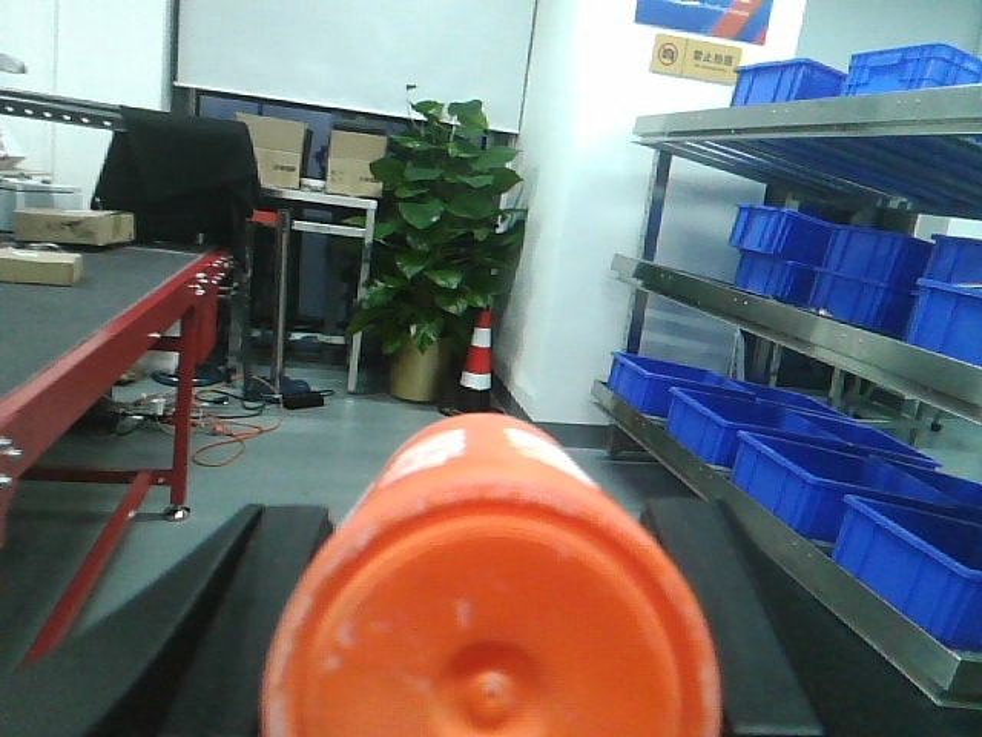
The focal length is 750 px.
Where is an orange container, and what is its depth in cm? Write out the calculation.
Position in the image: (488, 598)
Endpoints: (304, 575), (678, 575)
Size in pixels = 678 − 304 = 374 px
Actual size ≈ 3.9 cm
Depth = focal length × actual size ÷ size in pixels = 750 × 3.9 ÷ 374 = 7.8 cm
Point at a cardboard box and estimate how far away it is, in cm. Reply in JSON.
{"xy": [83, 234], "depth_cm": 193.5}
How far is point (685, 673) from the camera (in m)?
0.076
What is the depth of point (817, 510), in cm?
181.6
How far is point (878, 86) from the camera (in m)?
2.104
